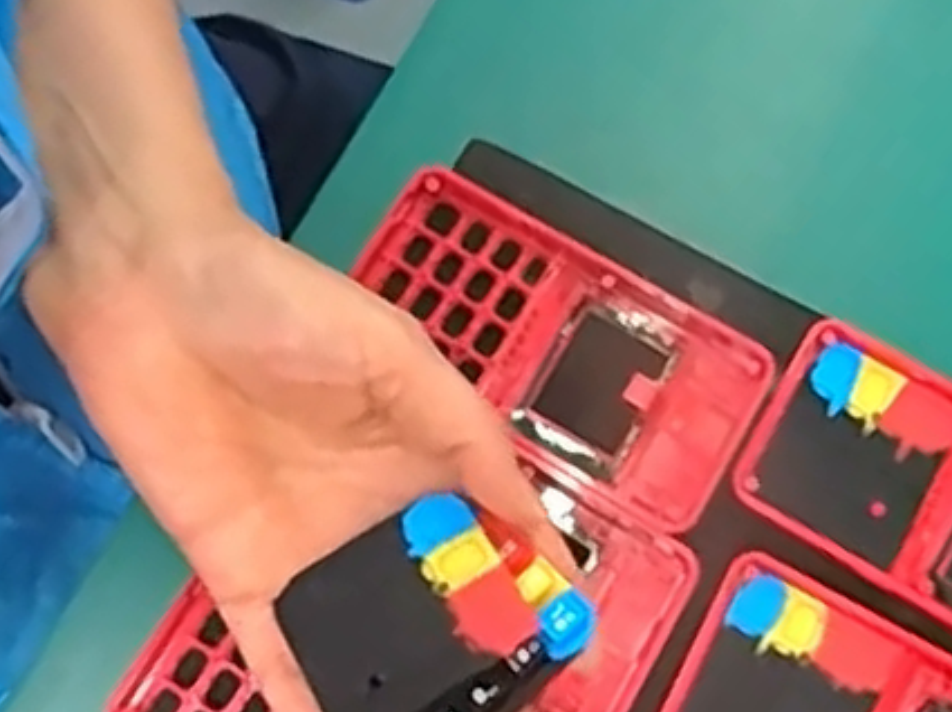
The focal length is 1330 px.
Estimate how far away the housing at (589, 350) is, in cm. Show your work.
Edges: (364, 247), (733, 458)
True size ≈ 12.7 cm
Size in the image = √((733 - 364)² + (458 - 247)²) = 425 px
Depth = focal length · true size / size in the image = 1330 · 12.7 / 425 = 39.7 cm
